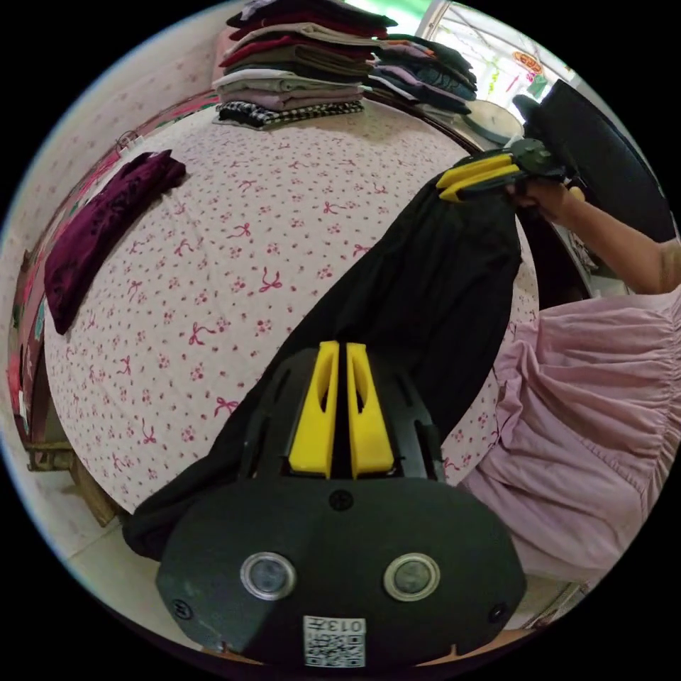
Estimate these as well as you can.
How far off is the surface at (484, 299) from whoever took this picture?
roughly 11.8 inches
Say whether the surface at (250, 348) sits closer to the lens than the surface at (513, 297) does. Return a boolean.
true
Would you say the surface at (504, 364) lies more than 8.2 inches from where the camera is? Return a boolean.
true
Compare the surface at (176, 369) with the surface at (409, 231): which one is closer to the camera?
the surface at (176, 369)
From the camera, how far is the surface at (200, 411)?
roughly 8.5 inches
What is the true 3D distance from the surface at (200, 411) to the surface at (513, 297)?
roughly 24.2 inches
